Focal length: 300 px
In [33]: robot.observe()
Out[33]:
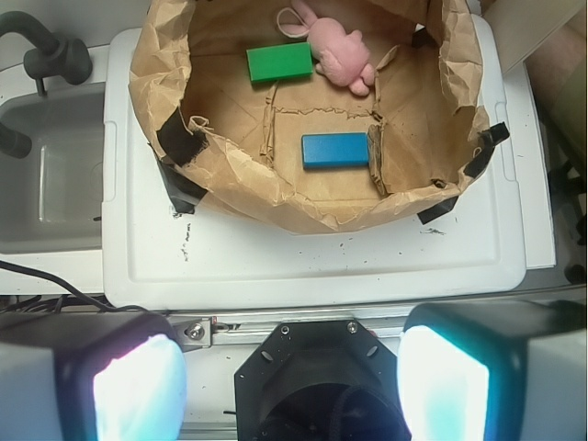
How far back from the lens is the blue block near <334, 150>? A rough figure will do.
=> 28 cm.
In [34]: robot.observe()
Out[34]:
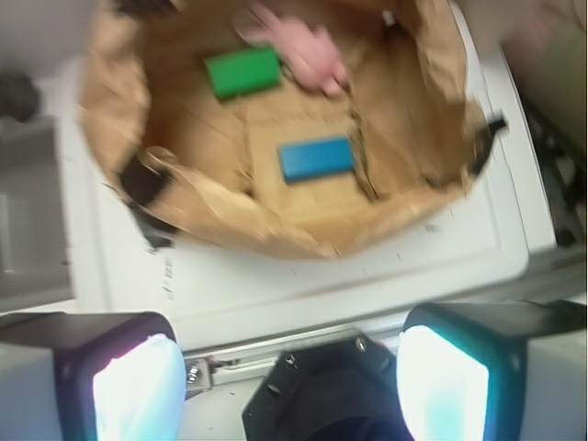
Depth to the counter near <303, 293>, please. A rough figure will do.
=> 27 cm.
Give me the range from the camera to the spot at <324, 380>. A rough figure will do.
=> 23 cm.
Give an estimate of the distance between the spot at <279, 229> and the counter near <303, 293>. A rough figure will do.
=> 13 cm.
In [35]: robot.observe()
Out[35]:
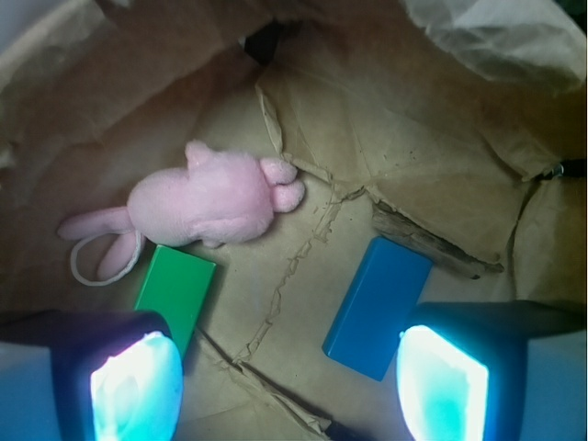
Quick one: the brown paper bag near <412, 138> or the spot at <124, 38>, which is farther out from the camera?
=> The brown paper bag near <412, 138>.
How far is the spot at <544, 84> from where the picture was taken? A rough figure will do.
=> 7 cm.
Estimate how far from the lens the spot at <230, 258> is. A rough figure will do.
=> 16 cm.
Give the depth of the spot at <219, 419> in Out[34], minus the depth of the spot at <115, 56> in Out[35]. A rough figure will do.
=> 17 cm.
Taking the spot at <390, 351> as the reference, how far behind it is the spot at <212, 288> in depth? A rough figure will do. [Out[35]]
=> 2 cm.
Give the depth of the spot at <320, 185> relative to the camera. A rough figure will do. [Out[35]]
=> 16 cm.
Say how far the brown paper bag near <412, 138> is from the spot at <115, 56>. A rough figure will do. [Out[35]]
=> 14 cm.
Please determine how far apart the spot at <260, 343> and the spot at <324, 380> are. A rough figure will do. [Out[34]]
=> 6 cm.
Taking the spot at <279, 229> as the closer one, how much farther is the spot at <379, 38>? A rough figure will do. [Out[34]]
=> 13 cm.
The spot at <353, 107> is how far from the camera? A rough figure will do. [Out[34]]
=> 28 cm.
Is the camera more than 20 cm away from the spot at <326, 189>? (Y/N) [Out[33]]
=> Y.
